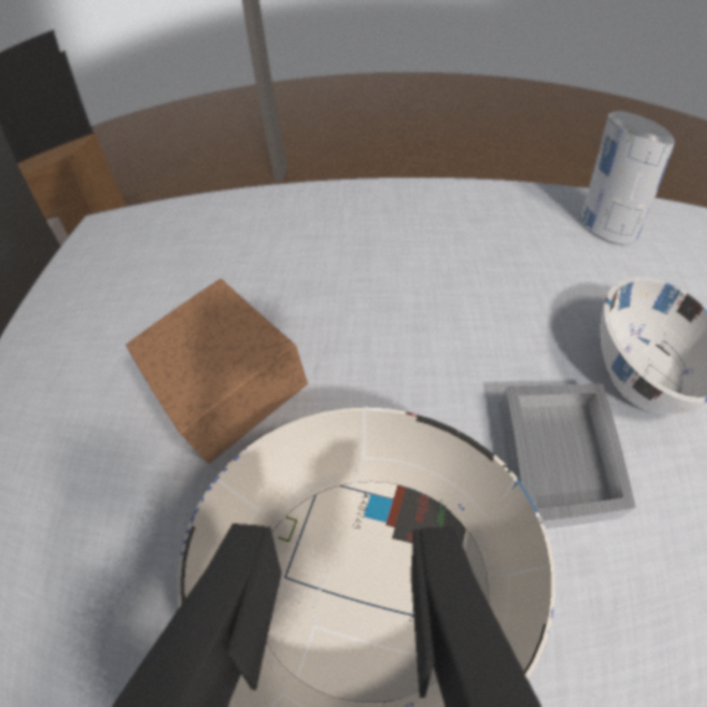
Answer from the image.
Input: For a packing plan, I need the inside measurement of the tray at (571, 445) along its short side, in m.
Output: 0.052
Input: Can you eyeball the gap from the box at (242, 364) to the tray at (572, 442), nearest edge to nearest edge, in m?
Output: 0.123
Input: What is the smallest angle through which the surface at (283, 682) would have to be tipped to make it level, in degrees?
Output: 73
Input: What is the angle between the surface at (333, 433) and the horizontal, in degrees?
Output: 77
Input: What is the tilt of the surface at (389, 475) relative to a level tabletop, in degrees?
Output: 72
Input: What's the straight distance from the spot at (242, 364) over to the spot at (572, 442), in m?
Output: 0.199
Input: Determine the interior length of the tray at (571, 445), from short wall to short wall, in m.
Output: 0.068
